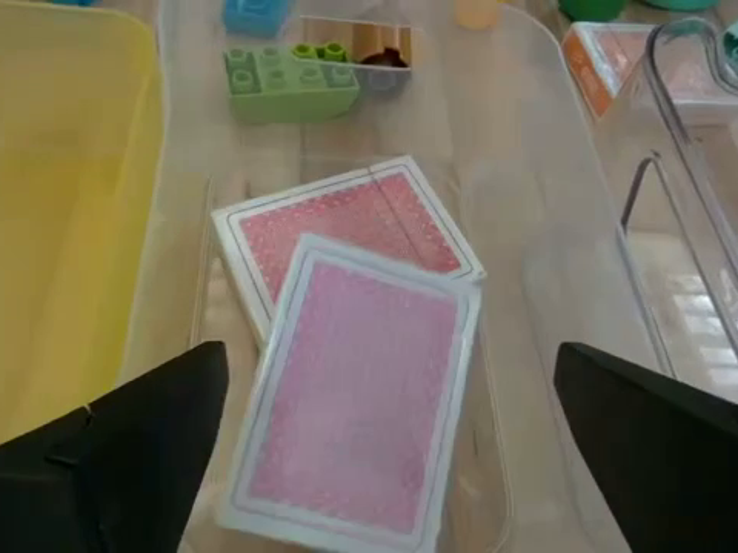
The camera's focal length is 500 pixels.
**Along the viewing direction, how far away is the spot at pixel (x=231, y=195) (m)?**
Approximately 0.223 meters.

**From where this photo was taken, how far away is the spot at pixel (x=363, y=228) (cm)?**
19.9 centimeters or so.

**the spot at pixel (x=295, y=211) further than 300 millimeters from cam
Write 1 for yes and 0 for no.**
0

